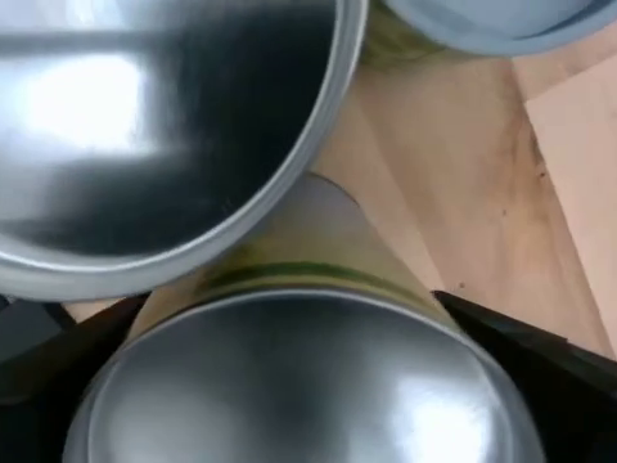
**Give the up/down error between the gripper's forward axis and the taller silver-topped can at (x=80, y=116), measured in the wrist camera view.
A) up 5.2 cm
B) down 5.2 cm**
A

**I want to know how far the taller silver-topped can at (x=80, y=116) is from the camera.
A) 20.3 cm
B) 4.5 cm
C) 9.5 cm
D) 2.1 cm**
B

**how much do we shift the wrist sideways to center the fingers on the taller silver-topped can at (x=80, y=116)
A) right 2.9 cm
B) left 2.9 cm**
B

